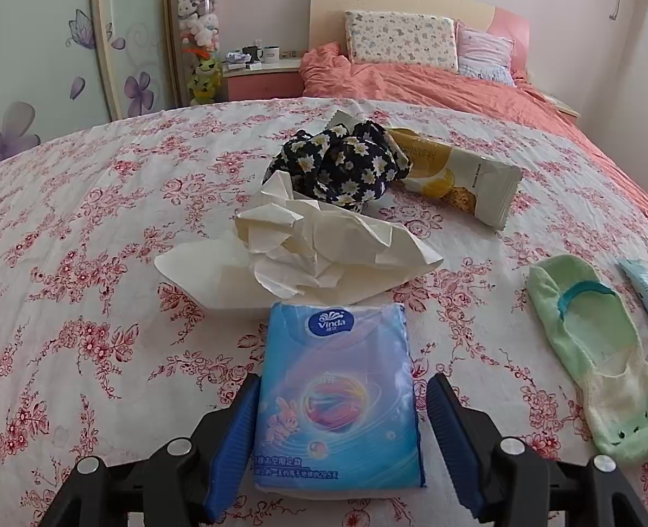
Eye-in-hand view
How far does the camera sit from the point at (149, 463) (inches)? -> It's roughly 2.4 in from the lens.
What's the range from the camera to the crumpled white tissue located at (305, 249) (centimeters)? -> 13.5 cm, roughly.
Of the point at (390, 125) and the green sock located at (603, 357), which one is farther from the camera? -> It would be the point at (390, 125).
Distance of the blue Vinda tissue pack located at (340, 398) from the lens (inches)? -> I'd estimate 3.9 in.
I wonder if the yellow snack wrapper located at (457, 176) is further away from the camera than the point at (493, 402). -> Yep
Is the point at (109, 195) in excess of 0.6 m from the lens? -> Nope
